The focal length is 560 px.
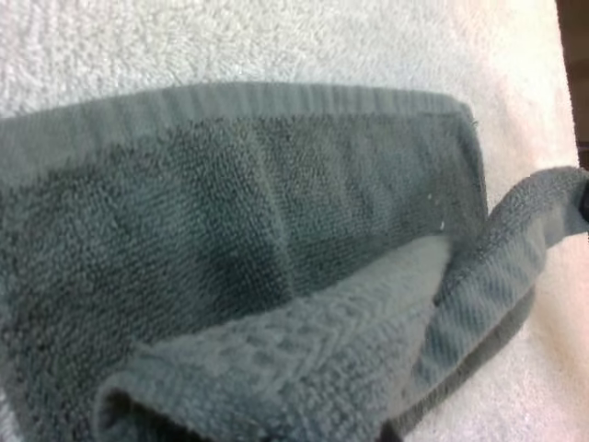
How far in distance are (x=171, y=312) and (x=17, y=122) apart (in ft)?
0.19

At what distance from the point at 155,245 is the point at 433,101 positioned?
201 mm

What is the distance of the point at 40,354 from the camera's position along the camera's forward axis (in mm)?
121

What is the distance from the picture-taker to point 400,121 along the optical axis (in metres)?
0.27

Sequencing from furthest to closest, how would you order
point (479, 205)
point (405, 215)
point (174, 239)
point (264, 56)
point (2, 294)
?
point (479, 205) → point (405, 215) → point (264, 56) → point (174, 239) → point (2, 294)

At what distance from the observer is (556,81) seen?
0.54 metres

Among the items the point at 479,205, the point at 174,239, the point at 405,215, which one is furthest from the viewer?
the point at 479,205

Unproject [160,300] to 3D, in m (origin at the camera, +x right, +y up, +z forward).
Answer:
(-0.038, -0.018, 0.146)

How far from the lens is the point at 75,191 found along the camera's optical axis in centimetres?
13.1

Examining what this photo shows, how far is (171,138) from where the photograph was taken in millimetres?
155

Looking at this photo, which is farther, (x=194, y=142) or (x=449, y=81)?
(x=449, y=81)

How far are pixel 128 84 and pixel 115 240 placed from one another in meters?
0.04

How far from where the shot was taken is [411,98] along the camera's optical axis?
0.28 metres

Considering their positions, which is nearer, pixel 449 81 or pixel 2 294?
pixel 2 294

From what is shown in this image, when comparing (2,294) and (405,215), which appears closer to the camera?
(2,294)

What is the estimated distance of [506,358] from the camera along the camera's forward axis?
1.108 feet

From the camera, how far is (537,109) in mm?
471

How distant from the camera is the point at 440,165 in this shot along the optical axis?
298 millimetres

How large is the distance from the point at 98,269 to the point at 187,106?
55 millimetres

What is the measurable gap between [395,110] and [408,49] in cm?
4.1

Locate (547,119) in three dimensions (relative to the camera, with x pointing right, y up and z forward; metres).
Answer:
(0.211, 0.097, 0.494)

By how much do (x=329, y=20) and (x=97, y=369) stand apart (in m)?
0.16

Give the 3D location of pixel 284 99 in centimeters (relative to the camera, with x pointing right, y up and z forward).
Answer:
(-0.8, 4.6, 19.8)
